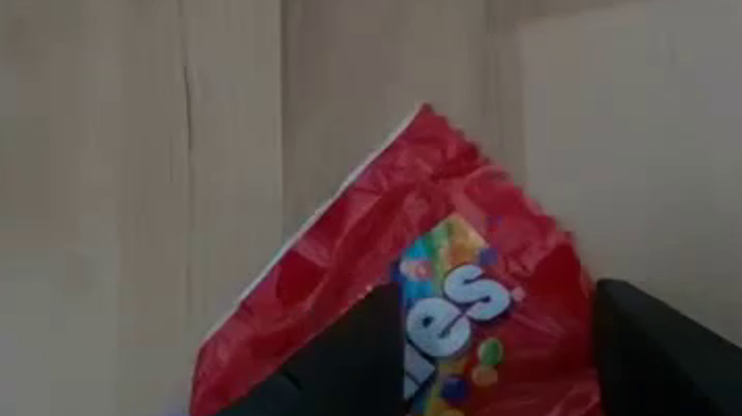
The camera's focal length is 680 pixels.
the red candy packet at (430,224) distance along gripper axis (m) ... 0.009
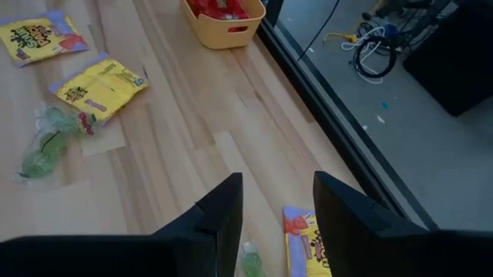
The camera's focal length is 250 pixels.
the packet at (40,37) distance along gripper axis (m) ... 0.236
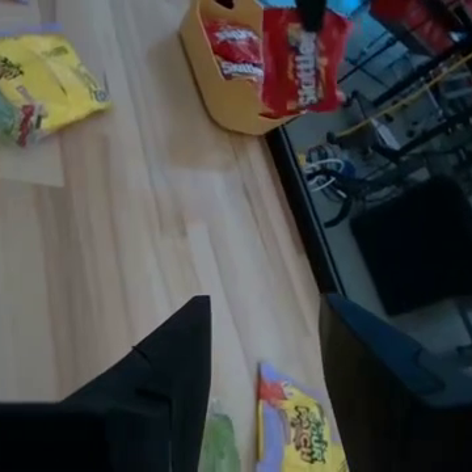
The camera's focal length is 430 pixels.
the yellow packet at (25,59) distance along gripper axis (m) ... 0.212
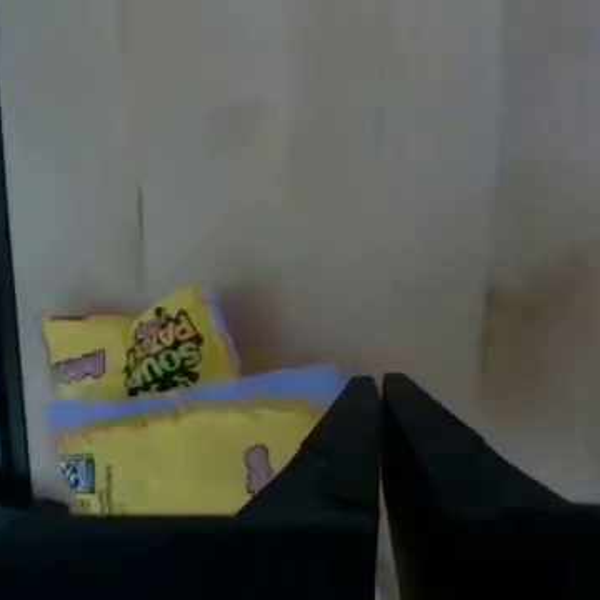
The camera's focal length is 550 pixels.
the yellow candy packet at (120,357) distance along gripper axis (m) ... 0.024
